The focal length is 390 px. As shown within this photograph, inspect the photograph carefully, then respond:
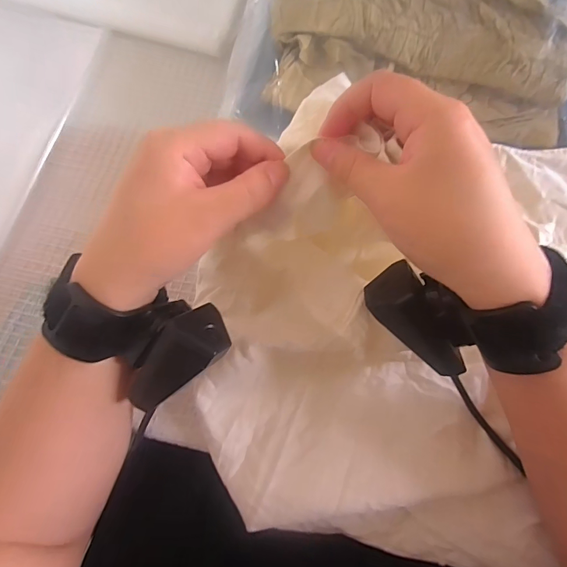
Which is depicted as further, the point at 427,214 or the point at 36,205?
the point at 36,205

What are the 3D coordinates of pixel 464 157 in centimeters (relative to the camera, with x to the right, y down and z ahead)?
(7.8, -5.4, 16.0)

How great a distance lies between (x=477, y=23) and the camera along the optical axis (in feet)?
0.954

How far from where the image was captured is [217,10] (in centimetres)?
39.6

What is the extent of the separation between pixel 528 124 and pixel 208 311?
281 mm

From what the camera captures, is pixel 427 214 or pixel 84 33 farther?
pixel 84 33

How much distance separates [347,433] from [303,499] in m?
0.050

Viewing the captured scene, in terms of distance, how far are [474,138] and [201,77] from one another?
0.316 metres

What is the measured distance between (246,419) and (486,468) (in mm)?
167

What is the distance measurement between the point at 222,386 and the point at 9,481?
12.9 centimetres

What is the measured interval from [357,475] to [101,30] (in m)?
0.478

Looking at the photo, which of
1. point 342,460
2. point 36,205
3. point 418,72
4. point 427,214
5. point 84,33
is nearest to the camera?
point 427,214

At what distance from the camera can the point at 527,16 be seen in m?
0.289

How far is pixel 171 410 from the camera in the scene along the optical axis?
301 millimetres

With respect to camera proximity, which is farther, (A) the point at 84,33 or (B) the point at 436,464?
(A) the point at 84,33

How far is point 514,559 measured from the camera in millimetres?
288

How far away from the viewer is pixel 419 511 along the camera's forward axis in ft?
0.944

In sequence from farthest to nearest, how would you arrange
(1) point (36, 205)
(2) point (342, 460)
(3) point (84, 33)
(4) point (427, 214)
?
(3) point (84, 33), (1) point (36, 205), (2) point (342, 460), (4) point (427, 214)

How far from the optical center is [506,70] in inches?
11.12

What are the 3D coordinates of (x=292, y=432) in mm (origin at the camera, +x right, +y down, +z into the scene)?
(6, 102, 286)

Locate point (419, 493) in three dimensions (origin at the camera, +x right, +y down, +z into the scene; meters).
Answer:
(0.090, 0.137, 0.275)

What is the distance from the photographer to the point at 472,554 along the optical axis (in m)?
0.288

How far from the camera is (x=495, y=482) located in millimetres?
278
